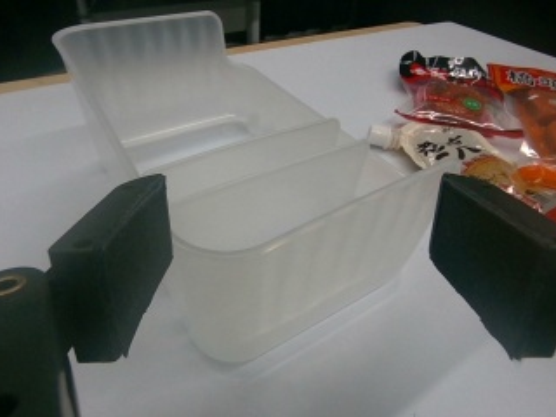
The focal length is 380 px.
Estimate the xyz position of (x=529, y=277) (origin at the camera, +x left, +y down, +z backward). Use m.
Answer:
(-0.050, 0.014, -0.074)

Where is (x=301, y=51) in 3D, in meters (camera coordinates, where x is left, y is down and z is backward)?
(-0.031, -0.211, -0.504)

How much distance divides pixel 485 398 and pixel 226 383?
0.396ft

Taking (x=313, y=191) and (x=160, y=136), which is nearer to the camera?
(x=313, y=191)

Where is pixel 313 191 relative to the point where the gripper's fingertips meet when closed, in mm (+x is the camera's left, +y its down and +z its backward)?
(-16, -5, -115)

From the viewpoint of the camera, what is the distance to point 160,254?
9.8cm

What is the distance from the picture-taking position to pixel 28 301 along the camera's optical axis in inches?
2.43

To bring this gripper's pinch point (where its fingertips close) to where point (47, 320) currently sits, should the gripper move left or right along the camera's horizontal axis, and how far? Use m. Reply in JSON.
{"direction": "left", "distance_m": 0.040}

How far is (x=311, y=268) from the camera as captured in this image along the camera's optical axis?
0.14 m

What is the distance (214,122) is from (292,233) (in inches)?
9.99

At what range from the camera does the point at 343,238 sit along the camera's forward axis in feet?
0.47

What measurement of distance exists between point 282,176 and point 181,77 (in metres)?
0.16

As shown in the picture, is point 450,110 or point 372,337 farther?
point 450,110

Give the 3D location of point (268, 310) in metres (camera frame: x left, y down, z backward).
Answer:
(0.004, 0.039, -0.146)

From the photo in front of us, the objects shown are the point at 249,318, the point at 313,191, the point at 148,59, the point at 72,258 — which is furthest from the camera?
the point at 148,59

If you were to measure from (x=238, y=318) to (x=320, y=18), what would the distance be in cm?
264.6

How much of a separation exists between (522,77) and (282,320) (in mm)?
425

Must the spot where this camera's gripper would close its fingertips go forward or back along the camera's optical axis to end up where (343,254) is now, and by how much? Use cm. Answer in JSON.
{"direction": "forward", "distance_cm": 4.6}

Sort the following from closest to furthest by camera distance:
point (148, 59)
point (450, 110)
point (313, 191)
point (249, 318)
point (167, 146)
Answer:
1. point (249, 318)
2. point (313, 191)
3. point (148, 59)
4. point (167, 146)
5. point (450, 110)

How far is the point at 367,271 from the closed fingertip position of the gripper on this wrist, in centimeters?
9.3

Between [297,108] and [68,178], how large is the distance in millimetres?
177

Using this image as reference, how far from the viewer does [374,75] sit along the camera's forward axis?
1.502 feet

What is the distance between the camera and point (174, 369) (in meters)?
0.18

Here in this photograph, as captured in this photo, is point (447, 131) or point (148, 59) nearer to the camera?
point (148, 59)

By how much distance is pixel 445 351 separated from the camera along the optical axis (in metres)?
0.19

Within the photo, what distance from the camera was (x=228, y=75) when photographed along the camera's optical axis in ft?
1.06

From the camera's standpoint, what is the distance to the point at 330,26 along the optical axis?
2514 millimetres
